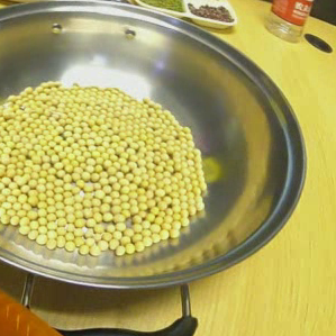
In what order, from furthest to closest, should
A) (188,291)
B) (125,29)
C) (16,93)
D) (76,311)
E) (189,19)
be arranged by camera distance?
(189,19) > (125,29) > (16,93) > (188,291) > (76,311)

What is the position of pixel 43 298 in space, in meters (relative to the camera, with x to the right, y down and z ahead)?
(-0.067, 0.091, 0.201)

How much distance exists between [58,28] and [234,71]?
0.16 metres

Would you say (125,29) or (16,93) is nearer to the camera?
(16,93)

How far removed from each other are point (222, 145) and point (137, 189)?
0.09 metres

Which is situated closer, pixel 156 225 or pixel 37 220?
pixel 37 220

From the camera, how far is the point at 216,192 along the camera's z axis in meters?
0.28

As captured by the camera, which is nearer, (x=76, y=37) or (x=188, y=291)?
(x=188, y=291)

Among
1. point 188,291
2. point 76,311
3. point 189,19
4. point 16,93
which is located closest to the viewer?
point 76,311

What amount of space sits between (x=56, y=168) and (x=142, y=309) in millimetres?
124

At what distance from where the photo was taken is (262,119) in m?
0.29

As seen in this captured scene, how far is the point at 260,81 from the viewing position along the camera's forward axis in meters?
0.30

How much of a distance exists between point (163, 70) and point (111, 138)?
0.10 meters

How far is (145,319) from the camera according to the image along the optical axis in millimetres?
216

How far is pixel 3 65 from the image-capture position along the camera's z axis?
0.27 metres

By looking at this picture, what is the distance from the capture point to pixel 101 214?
238 millimetres

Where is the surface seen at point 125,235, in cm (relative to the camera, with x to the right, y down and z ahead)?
(-2.6, 4.8, 23.3)

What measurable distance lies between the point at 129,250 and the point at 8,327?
127 mm

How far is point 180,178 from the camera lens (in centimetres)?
27.7

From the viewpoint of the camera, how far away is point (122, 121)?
29.7 cm

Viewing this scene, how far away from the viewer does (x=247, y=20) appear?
0.58m

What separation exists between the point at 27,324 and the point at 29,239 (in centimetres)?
10.9

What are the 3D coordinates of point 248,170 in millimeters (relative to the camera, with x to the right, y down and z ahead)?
(64, 3, 277)
